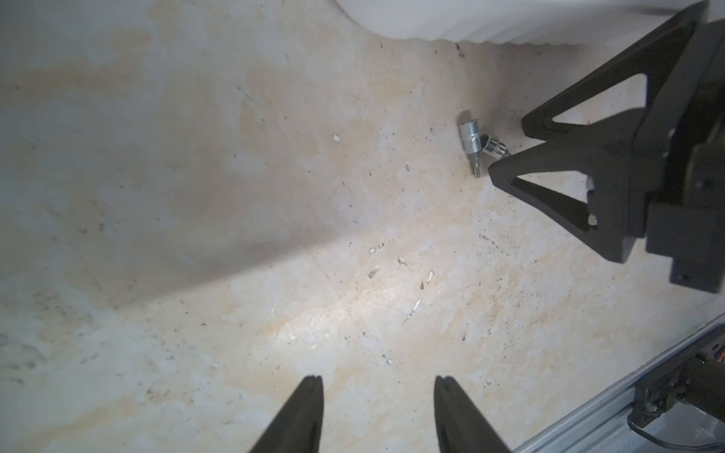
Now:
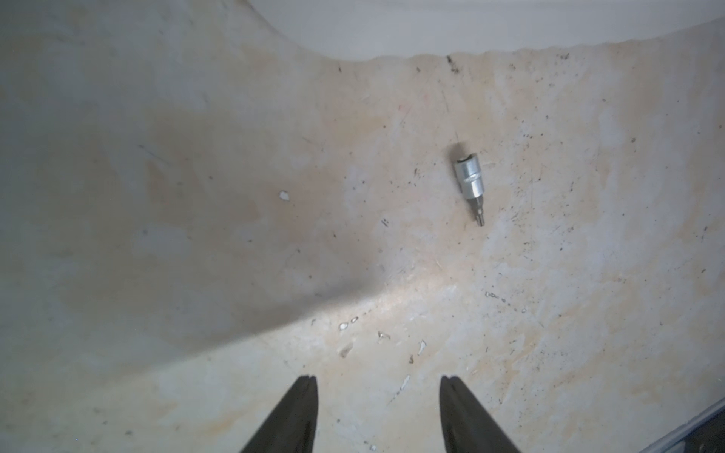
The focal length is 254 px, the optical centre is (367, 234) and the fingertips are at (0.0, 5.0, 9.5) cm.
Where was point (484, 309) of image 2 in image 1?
[478, 249]
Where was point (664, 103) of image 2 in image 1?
[610, 95]
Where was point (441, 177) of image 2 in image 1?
[449, 136]
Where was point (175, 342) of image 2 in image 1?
[247, 249]
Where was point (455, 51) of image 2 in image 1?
[462, 40]
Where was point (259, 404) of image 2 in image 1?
[305, 310]
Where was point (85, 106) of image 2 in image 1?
[205, 54]
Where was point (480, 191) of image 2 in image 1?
[477, 148]
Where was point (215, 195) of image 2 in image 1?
[287, 132]
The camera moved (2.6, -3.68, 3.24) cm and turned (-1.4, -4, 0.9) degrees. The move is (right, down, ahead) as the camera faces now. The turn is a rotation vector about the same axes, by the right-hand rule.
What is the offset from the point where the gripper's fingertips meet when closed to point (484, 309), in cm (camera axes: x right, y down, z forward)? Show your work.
In image 1: (478, 249)
Lens distortion: small
Without the rotation = (478, 249) rotated by (1.4, 4, -0.9) degrees = (500, 241)
Disparity in y = 241 - 309 = -68 px
Pixels from centre = 241 - 234 = 7 px
Depth = (focal length * move down - pixels from centre * move ahead) / disparity = (254 * (-3.68) - 7 * 3.24) / (-68) = (-934.72 - 22.68) / (-68) = -957.4 / (-68) = 14.1 cm
Right of the camera: about 6.5 cm
Down from the camera: about 3.9 cm
From the fingertips = (right, down, depth) - fingertips = (6.5, 3.9, 14.1) - (0.0, 5.0, 9.5) = (6.5, -1.1, 4.6) cm
Would the fingertips close on that exact spot? no
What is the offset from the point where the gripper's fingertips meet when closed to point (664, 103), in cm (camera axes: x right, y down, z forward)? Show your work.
In image 1: (610, 95)
Lens distortion: small, but non-square pixels can throw off triangulation
Estimated depth: about 14.9 cm
Right of the camera: about 17.5 cm
Down from the camera: about -7.3 cm
From the fingertips = (right, down, depth) - fingertips = (17.5, -7.3, 14.9) - (0.0, 5.0, 9.5) = (17.5, -12.3, 5.4) cm
Would the fingertips close on that exact spot? no
